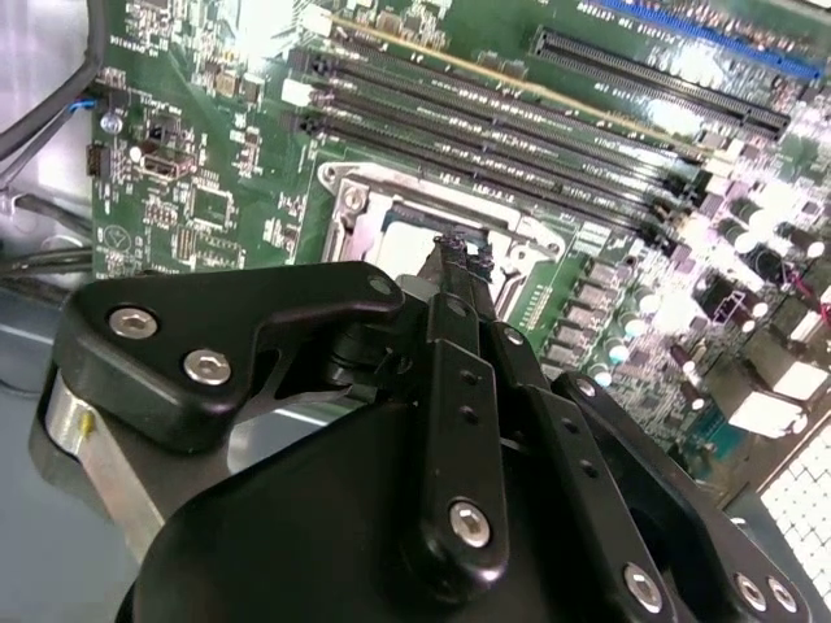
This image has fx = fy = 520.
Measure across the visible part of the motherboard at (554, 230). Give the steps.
Actual size: about 29.8 cm
Opposite edges: (96, 230), (822, 230)
Apparent size = 822 - 96 = 726 px
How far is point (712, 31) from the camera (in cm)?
16.5
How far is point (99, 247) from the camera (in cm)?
22.8
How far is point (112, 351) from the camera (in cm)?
6.6
